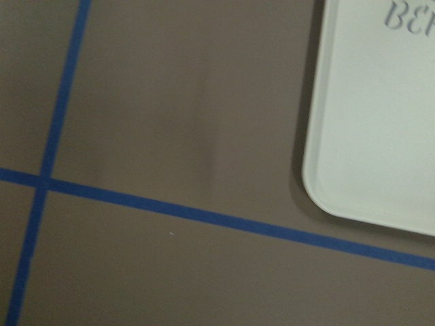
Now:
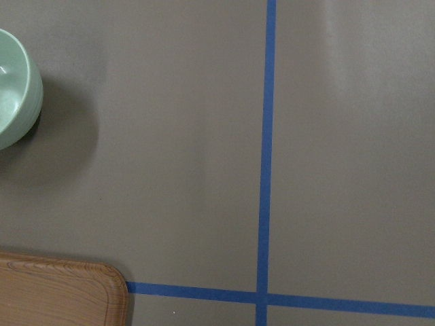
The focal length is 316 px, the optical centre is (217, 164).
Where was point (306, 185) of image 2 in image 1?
[118, 76]
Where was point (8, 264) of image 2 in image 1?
out of view
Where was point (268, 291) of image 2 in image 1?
[50, 176]
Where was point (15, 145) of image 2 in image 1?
out of view
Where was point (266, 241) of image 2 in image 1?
[61, 126]
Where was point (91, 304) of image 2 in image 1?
out of view
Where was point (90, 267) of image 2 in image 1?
out of view
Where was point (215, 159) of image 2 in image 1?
[25, 32]
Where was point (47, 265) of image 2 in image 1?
out of view
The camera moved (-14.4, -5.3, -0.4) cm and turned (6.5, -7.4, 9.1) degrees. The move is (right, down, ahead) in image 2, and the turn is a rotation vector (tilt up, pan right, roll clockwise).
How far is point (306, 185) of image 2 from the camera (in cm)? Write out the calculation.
In image 1: (118, 76)
Lens distortion: small
With the camera's turn undone = (118, 76) rotated by (-6.5, 7.4, -9.1) degrees = (154, 128)
Shift in x = 154 - 306 = -152 px
Pixels from centre = 154 - 217 = -63 px
Depth = (focal length * move right - pixels from centre * move ahead) / shift = (316 * (-14.4) - (-63) * (-0.4)) / (-152) = (-4550.4 - 25.2) / (-152) = -4575.6 / (-152) = 30.1 cm
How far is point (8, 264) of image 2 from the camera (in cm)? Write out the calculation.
In image 1: out of view, so can't triangulate
Estimated depth ≈ 29.8 cm
